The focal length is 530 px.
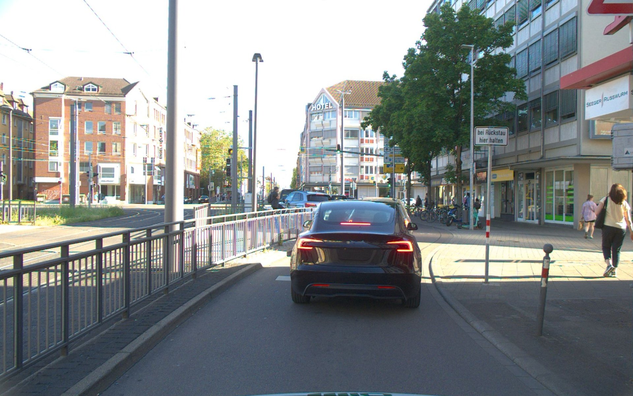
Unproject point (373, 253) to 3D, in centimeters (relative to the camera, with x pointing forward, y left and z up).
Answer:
(681, -66, -72)

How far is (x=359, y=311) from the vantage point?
7.02m

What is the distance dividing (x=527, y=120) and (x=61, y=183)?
6105 cm

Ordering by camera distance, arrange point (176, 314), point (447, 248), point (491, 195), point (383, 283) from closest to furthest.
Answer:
point (176, 314) < point (383, 283) < point (447, 248) < point (491, 195)

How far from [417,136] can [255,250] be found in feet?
57.8

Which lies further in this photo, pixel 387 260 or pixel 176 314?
pixel 387 260

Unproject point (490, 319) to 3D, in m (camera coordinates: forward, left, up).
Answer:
(6.60, -2.09, -1.47)

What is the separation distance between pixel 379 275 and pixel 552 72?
84.2 feet

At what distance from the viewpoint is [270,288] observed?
8742 millimetres

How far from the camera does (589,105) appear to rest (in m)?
9.24

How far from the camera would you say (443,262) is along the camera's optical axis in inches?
486

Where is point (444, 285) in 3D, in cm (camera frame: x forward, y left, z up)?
(914, -211, -149)

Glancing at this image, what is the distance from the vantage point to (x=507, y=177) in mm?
30409

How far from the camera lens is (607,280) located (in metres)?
9.70

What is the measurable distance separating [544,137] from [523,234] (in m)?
9.43

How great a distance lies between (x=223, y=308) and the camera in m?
7.18

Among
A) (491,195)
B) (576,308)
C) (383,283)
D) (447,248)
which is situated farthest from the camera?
(491,195)

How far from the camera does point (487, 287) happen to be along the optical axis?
8.97 meters

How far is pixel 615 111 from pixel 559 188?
22.3 m

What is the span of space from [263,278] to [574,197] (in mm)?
20840

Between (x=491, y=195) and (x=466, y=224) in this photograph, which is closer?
(x=466, y=224)

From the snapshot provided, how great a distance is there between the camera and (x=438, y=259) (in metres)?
13.0
